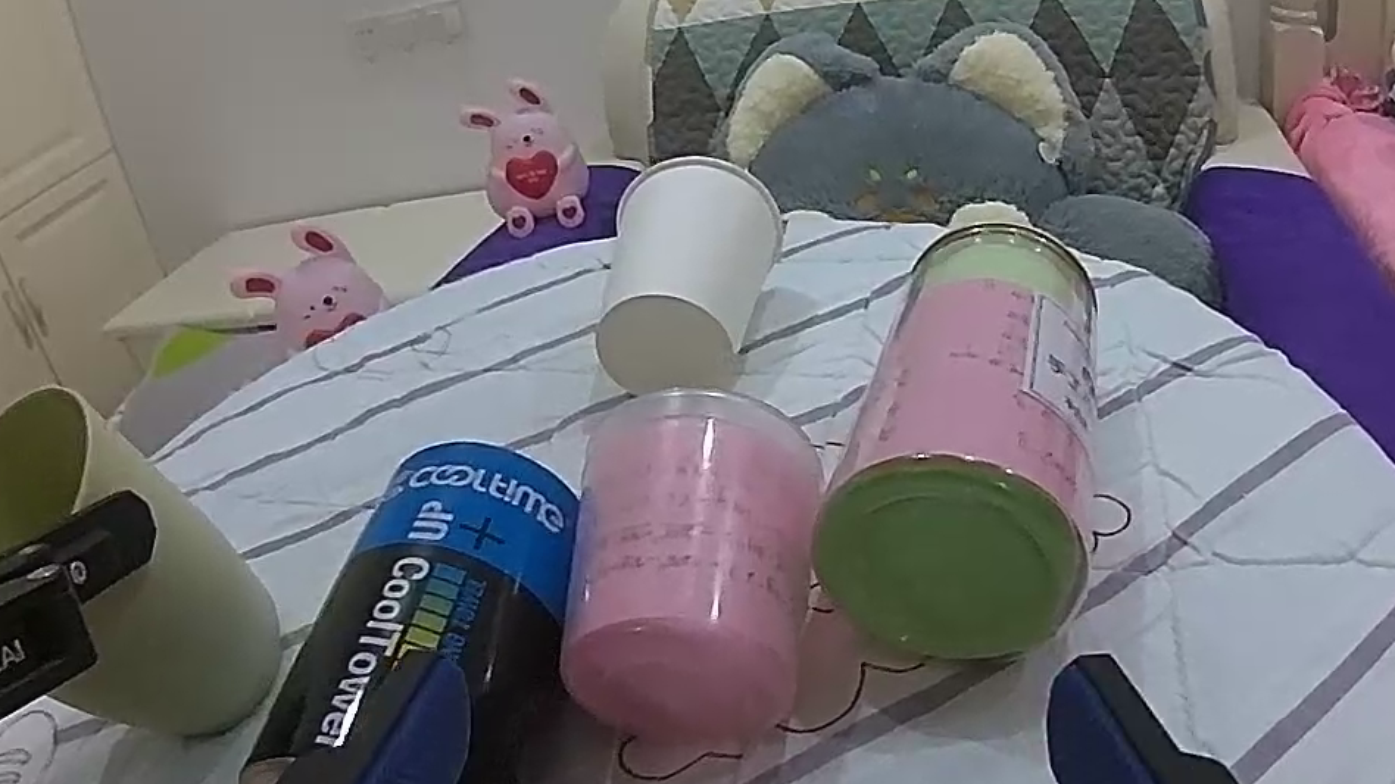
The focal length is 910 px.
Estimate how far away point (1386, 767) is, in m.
0.164
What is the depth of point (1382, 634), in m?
0.195
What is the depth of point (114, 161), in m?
1.640
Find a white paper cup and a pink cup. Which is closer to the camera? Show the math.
White paper cup: pixel (699, 230), depth ~ 34.6 cm
Pink cup: pixel (699, 489), depth ~ 21.1 cm
Comparison: 21.1 < 34.6
Closer: pink cup
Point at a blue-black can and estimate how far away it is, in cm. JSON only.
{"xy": [462, 562], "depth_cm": 20.5}
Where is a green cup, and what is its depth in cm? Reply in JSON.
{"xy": [184, 634], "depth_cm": 20.8}
